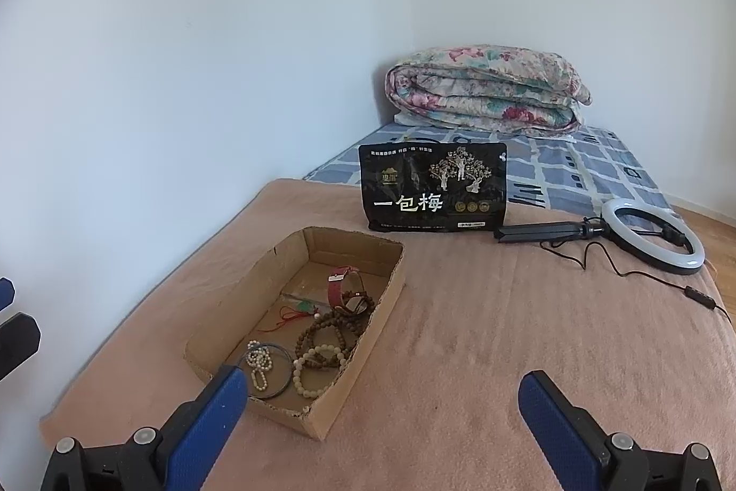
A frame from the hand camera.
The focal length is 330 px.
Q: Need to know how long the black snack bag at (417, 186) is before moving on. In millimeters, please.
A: 235
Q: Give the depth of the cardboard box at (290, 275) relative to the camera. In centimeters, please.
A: 46.5
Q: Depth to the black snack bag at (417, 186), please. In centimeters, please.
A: 51.6
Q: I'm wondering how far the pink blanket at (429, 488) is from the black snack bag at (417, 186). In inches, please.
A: 16.8
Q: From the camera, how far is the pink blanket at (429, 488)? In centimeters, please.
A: 23.7
